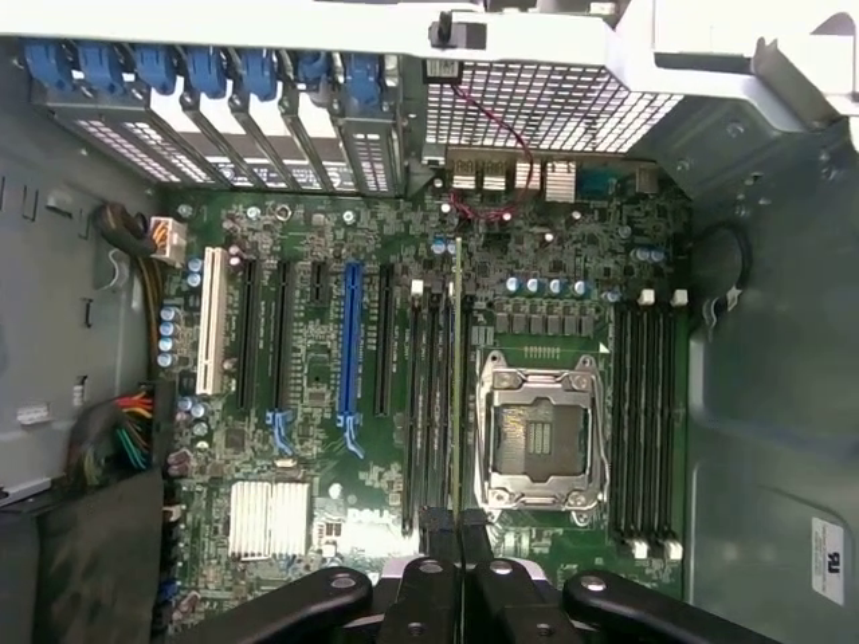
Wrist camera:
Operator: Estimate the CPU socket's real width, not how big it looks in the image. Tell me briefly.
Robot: Something like 3.0 inches.
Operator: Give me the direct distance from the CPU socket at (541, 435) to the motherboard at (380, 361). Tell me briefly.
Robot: Roughly 4.1 inches in a straight line.
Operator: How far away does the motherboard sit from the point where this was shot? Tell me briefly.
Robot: It's roughly 12.3 inches from the lens.
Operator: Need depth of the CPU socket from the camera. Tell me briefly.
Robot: Looks like 12.4 inches.
